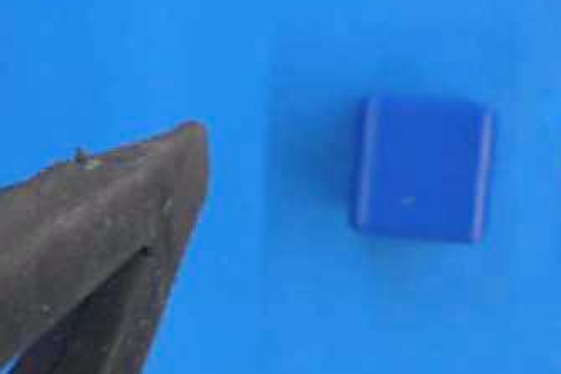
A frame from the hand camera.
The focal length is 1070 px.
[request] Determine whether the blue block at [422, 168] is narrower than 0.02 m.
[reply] no
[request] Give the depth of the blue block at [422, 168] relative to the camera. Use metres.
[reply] 0.309 m
